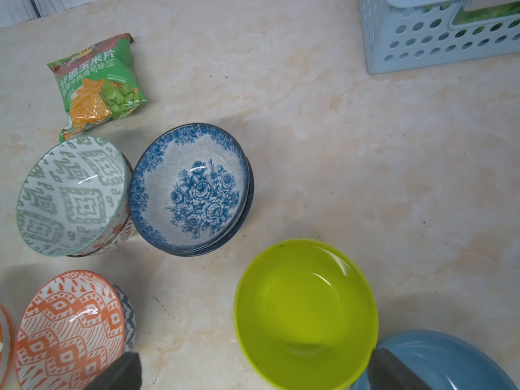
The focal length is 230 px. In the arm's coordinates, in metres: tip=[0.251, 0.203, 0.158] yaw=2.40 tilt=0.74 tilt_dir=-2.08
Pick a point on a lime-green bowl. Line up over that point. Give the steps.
Lime-green bowl: at (305, 318)
Spot straight below the gripper: (281, 313)
Gap right in the image ~ 0.022 m
Gap up in the image ~ -0.004 m
Image right, in the arm's axes = (cos(yaw), sin(yaw)) = (cos(2.40), sin(2.40)) = (-0.737, 0.675)
Image up, in the arm's axes = (-sin(yaw), cos(yaw)) = (-0.675, -0.737)
Move = gap right * image right + gap up * image up = 0.022 * (-0.737, 0.675) + (-0.004) * (-0.675, -0.737) = (-0.014, 0.018) m
Target = tip + move = (0.251, 0.203) + (-0.014, 0.018) = (0.237, 0.221) m
Length of the move = sqrt((-0.014)**2 + 0.018**2) = 0.023 m
Lined up before moving (within 0.02 m)? 0.023 >= 0.02, so no
